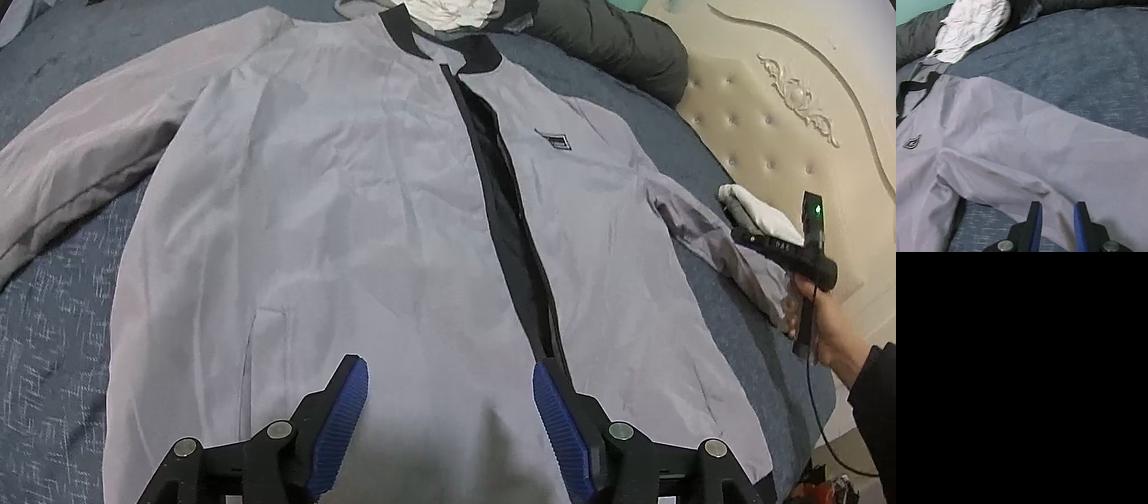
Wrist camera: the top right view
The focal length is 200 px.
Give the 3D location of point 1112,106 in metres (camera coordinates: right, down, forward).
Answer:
(0.109, -0.027, 0.226)

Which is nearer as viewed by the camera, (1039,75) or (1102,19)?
(1039,75)

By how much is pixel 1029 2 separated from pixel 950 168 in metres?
0.576

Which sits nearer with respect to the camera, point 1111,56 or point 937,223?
point 937,223

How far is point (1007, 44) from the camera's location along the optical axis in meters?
0.504

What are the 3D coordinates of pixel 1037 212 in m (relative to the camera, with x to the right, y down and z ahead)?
(0.007, 0.046, 0.100)

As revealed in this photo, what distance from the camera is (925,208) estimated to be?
0.630 ft

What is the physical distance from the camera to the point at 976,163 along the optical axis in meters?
0.197

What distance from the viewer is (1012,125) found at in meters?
0.230

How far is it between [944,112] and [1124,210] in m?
0.277

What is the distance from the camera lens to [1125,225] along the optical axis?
0.128 m

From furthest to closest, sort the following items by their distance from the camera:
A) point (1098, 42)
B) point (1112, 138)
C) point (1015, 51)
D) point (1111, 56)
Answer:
point (1015, 51), point (1098, 42), point (1111, 56), point (1112, 138)

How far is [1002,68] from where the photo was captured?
39.9 cm

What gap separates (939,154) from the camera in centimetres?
23.1

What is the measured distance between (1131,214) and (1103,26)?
446 millimetres

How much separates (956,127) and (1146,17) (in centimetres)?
53.1

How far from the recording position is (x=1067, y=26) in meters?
0.483

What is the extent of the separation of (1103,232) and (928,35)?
90.5 centimetres

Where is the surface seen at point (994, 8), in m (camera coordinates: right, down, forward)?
(-0.107, -0.391, 0.580)

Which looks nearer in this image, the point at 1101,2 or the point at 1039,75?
the point at 1039,75

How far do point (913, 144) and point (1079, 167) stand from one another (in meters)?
0.265

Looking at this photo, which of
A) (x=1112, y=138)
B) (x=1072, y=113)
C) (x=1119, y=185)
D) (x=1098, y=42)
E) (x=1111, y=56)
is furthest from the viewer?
(x=1098, y=42)

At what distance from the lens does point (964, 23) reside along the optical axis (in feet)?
2.004
